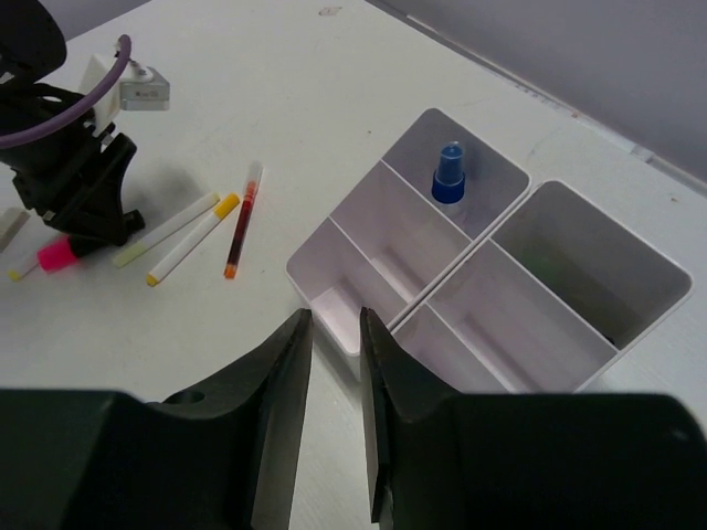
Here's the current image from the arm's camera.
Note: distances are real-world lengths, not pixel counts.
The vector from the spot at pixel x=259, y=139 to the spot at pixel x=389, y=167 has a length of 25.3 cm.
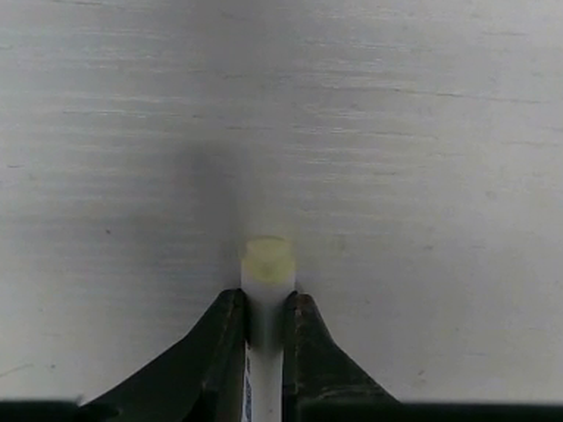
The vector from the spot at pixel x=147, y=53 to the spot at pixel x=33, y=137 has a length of 3.2 cm.
